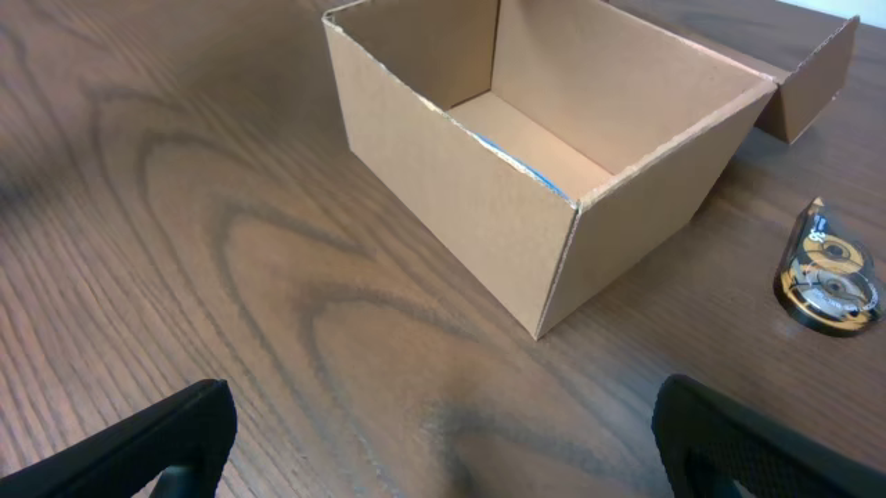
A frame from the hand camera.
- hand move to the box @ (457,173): Right by 0.01 metres, up by 0.01 metres and forward by 0.14 metres.
